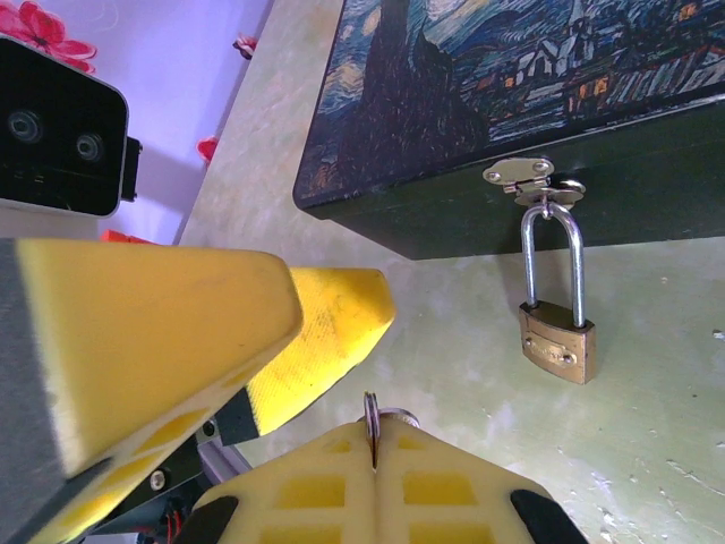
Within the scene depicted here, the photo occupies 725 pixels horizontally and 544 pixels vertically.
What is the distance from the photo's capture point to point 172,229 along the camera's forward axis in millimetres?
671

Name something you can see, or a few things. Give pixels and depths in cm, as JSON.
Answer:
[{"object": "brass padlock", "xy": [555, 346], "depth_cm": 17.1}, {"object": "clasp", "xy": [532, 177], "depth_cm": 13.8}, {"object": "key", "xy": [370, 414], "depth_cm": 8.8}]

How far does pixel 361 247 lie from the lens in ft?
1.016

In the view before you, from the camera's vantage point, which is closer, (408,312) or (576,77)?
(576,77)

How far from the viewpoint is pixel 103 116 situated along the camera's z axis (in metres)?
0.141

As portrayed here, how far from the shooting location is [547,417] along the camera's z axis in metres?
0.185

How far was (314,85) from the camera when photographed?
1.476ft

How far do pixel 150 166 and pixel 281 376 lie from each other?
2.009 feet

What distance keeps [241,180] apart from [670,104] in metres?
0.465

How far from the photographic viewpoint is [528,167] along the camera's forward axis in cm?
13.4

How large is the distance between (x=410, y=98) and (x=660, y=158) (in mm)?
95

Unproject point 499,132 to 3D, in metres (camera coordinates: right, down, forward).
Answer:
(0.042, -0.044, 0.139)

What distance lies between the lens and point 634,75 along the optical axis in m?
0.111

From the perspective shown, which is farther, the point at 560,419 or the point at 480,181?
the point at 560,419

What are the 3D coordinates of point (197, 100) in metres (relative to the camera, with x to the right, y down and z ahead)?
(-0.256, -0.262, 0.667)

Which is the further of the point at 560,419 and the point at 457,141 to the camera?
the point at 560,419

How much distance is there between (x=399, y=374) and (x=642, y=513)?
5.04 inches

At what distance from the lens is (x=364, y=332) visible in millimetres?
127
